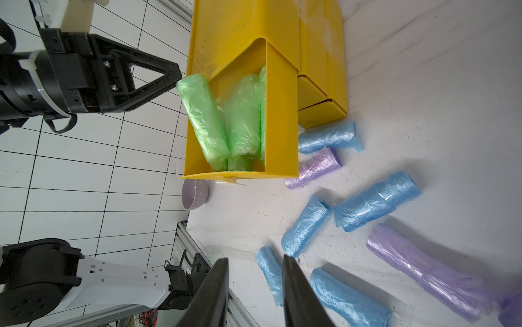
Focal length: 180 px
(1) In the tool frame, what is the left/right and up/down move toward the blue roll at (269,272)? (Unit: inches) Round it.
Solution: 1 in right and 10 in down.
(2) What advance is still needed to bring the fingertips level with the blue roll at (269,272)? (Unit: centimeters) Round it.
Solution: 17 cm.
